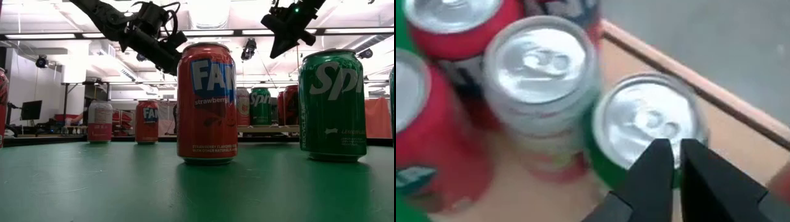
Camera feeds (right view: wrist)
which farther the green can located at (x=646, y=123) vs pixel (x=451, y=77): pixel (x=451, y=77)
pixel (x=428, y=32) distance from lens: 9 inches
pixel (x=530, y=153) z-depth: 10 inches
pixel (x=452, y=28) depth value: 9 inches
